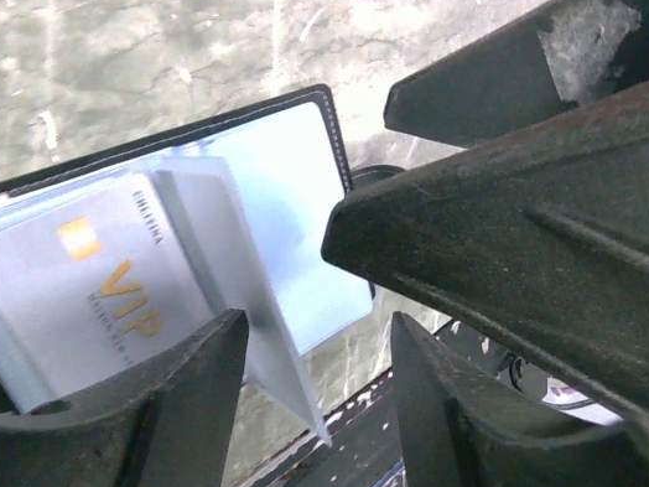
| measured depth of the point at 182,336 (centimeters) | 16.9 |
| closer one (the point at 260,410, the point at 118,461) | point at 118,461 |
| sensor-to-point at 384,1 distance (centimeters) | 22.8 |
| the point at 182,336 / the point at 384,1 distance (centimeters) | 17.4 |
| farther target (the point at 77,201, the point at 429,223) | point at 77,201 |
